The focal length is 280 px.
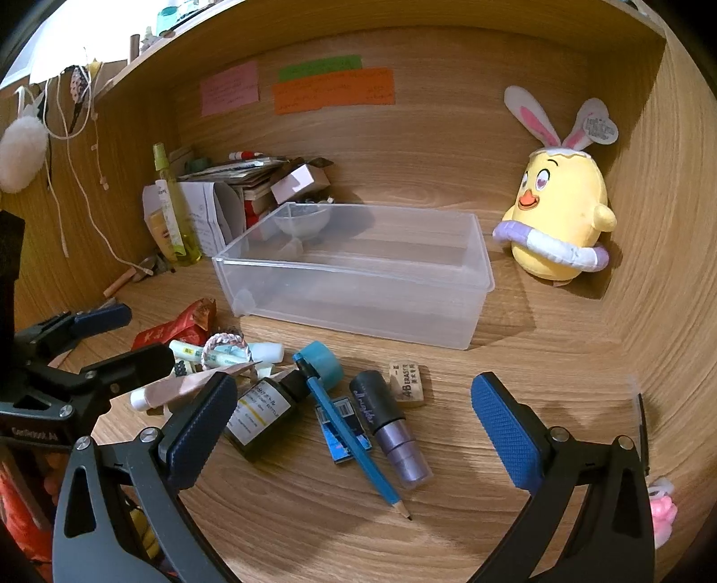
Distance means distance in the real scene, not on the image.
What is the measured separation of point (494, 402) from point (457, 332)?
148 millimetres

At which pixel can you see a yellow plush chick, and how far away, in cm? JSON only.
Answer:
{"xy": [560, 220], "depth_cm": 23.6}

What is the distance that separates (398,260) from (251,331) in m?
0.21

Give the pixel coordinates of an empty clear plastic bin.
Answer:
(359, 274)

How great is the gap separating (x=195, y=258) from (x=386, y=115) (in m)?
0.40

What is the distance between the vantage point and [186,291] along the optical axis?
35.3 centimetres

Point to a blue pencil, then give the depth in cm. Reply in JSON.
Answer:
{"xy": [352, 440], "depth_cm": 15.8}

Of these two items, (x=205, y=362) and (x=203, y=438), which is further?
(x=205, y=362)

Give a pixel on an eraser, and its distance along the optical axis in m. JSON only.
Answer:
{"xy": [406, 384], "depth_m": 0.203}

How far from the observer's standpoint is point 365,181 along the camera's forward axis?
0.43 metres

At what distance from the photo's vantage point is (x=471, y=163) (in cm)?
36.6

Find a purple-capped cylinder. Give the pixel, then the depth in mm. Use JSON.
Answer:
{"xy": [390, 426], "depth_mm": 163}

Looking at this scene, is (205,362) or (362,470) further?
(205,362)

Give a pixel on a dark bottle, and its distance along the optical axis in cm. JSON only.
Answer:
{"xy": [262, 413], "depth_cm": 15.8}

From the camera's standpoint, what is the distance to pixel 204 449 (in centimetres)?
7.2

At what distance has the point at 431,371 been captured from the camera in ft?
0.73

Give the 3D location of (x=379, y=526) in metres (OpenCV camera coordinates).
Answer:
(0.016, 0.139, 0.125)

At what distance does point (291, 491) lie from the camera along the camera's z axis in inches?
5.79

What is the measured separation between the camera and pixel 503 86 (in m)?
0.27

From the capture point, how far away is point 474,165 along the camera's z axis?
366mm

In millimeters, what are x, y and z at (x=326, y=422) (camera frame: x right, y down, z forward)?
(-18, 86, 178)

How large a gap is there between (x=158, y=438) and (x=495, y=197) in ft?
1.57

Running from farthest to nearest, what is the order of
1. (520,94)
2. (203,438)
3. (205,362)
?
(520,94)
(205,362)
(203,438)
